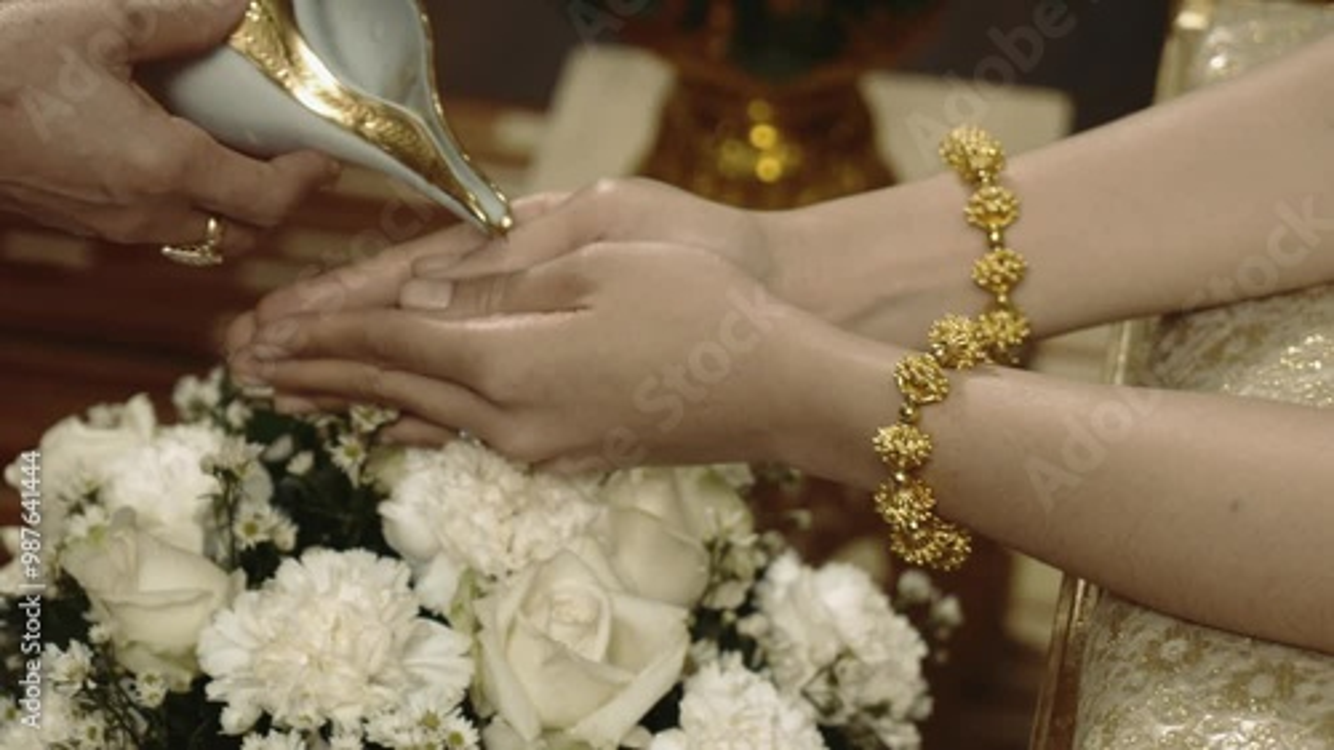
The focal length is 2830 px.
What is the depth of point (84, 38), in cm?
84.6
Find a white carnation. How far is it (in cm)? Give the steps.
Pixel: (329, 647)
Endpoints: (201, 657), (465, 639)
Size in pixels = √((465 - 201)² + (657 - 639)²) = 265 px
Physical size ≈ 7.3 cm
Depth = focal length · physical size / size in pixels = 2830 · 7.3 / 265 = 78.0 cm
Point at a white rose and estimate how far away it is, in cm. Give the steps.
Pixel: (577, 649)
Endpoints: (478, 636), (681, 665)
Size in pixels = √((681 - 478)² + (665 - 636)²) = 205 px
Physical size ≈ 5.8 cm
Depth = focal length · physical size / size in pixels = 2830 · 5.8 / 205 = 80.1 cm
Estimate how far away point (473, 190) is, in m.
0.908
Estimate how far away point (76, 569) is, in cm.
80.2
